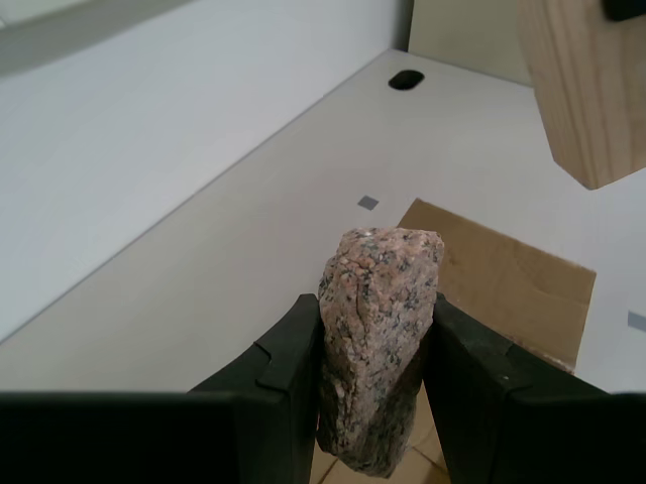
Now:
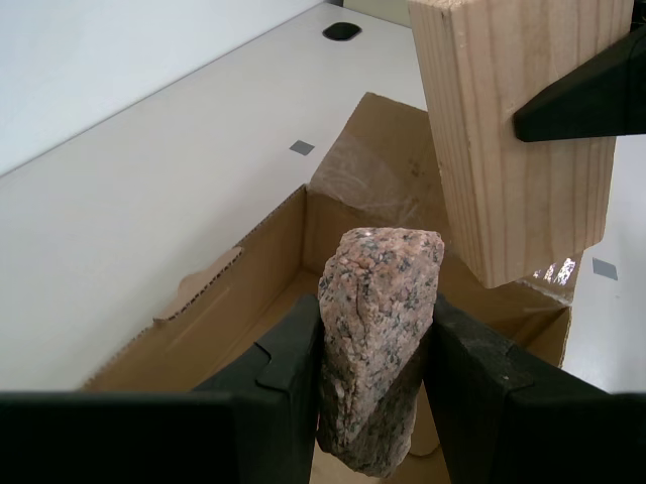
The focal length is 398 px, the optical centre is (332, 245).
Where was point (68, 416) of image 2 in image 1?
on the gripper
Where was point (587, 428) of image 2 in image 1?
on the gripper
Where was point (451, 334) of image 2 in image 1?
on the gripper
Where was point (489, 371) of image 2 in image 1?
on the gripper
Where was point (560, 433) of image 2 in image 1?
on the gripper
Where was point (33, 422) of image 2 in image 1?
on the gripper
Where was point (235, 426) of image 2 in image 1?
on the gripper
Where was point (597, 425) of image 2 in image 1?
on the gripper
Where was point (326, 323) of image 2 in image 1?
on the gripper
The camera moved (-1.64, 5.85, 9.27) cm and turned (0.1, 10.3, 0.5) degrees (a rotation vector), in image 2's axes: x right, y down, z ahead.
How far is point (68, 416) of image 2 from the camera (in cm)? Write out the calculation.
Match in image 1: it moves with the camera, so can't triangulate
Depth by eye: about 3.5 cm
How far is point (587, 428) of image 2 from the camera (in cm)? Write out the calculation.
Match in image 1: it moves with the camera, so can't triangulate
Depth by eye: about 4.2 cm
